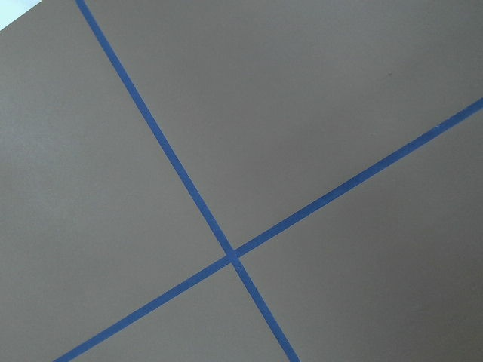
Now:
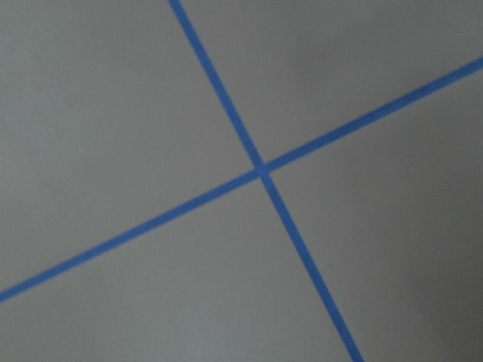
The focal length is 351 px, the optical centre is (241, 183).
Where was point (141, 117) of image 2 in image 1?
[130, 220]
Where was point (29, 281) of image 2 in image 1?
out of view
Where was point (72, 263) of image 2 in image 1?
[80, 349]
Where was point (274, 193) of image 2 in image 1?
[244, 275]
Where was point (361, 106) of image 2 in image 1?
[307, 197]
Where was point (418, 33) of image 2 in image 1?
[346, 134]
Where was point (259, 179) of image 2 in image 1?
[230, 264]
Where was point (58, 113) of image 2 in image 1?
[63, 222]
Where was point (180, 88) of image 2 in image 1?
[160, 194]
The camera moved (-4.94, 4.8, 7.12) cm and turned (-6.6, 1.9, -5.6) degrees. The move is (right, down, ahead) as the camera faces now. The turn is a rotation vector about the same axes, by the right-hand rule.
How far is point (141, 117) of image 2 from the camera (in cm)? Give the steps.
Same point in image 1: (130, 220)
Lens distortion: small
With the camera's turn undone = (130, 220) rotated by (6.6, -1.9, 5.6) degrees = (116, 168)
Parallax in y = 168 - 117 = 51 px
Pixels from centre = 168 - 183 = -15 px
Depth = (focal length × move down - pixels from centre × move ahead) / parallax = (351 × 4.8 - (-15) × 7.12) / 51 = (1684.8 - (-106.8)) / 51 = 1791.6 / 51 = 35.1 cm
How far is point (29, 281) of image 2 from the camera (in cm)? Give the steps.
Same point in image 1: out of view, so can't triangulate
Depth by eye ≈ 36.7 cm
